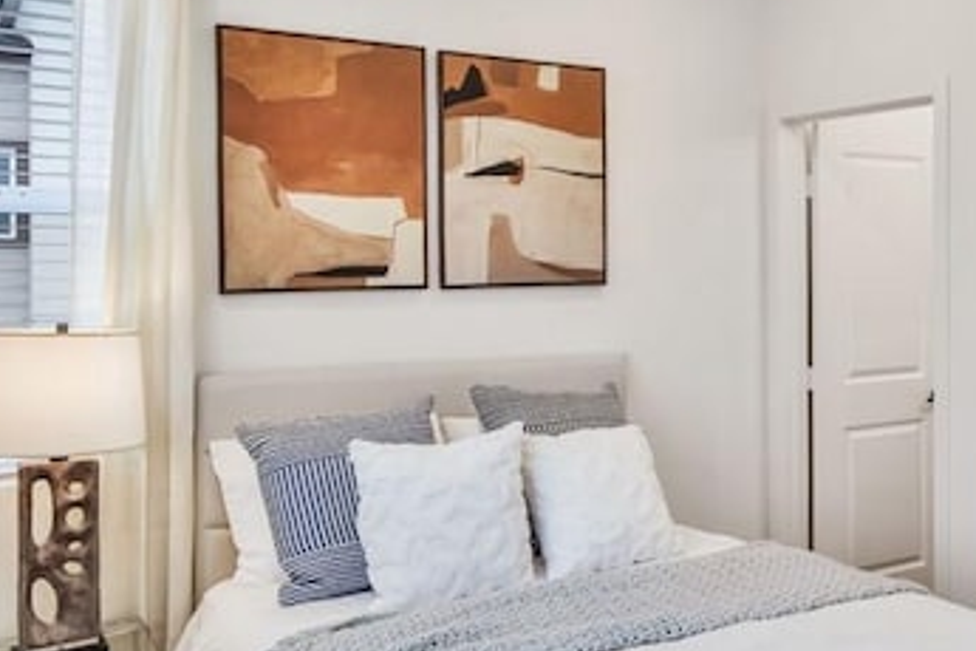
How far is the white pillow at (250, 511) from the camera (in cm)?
294.5
